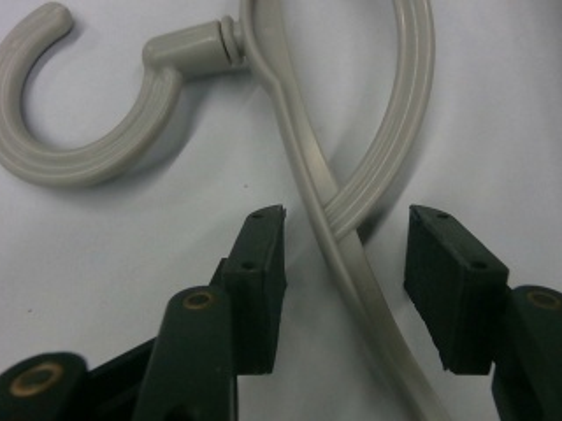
### What is the distance between the spot at (x=359, y=181) and the spot at (x=520, y=81), measured point to point in cm? Reply in plain English.
A string stretched from the spot at (x=359, y=181) to the spot at (x=520, y=81) would measure 7cm.

### Range to the spot at (x=506, y=114) in cm? Reply in plain English.
From the viewpoint of this photo, the spot at (x=506, y=114) is 11cm away.

### In the actual world, the spot at (x=378, y=334) is how far from the spot at (x=506, y=114) in cm? Reply in plain English.
Taking depth into account, the spot at (x=378, y=334) and the spot at (x=506, y=114) are 8cm apart.

### Please tell me the depth of the spot at (x=403, y=316) as seen from the camera. I need it in cm. Reply in plain English.
In camera coordinates, the spot at (x=403, y=316) has a depth of 10cm.

### Now find how far the spot at (x=271, y=320) is from the spot at (x=403, y=316). I need it in cm. Reply in plain English.
The distance from the spot at (x=403, y=316) to the spot at (x=271, y=320) is 5cm.

